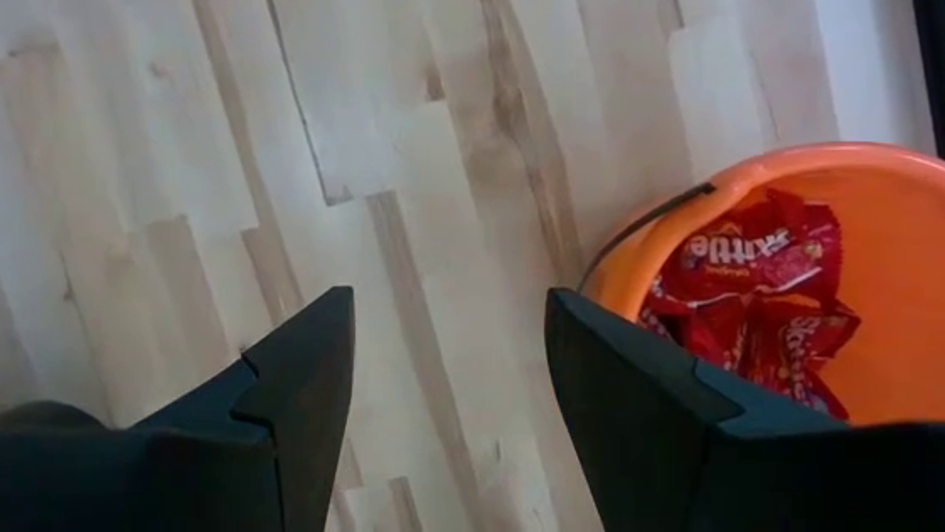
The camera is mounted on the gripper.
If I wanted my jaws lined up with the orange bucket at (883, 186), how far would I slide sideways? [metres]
About 0.173 metres to the right, I think.
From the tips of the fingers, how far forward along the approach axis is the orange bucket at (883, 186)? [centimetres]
Around 10.8 centimetres forward.
